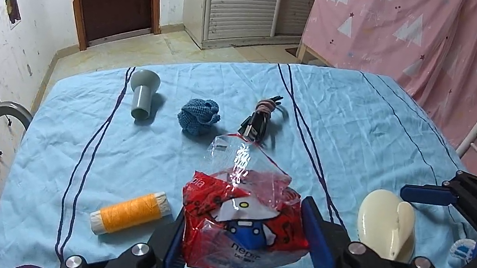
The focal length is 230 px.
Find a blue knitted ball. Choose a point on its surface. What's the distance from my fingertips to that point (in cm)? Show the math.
Where the fingertips would meet: pixel (248, 206), depth ≈ 13.1 cm
Blue knitted ball: pixel (199, 114), depth ≈ 19.5 cm
Ahead = object depth - fingertip depth = 19.5 - 13.1 = 6.4 cm
Right of the fingertips ≈ -4.2 cm
Down from the fingertips ≈ -6.1 cm
Distance = sqrt(ahead^2 + right^2 + down^2) = sqrt(6.4^2 + (-4.2)^2 + (-6.1)^2) = 9.8 cm
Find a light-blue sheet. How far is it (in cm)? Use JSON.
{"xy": [375, 140], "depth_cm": 24.9}
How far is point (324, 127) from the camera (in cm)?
24.8
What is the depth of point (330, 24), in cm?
150.7
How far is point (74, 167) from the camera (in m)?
0.160
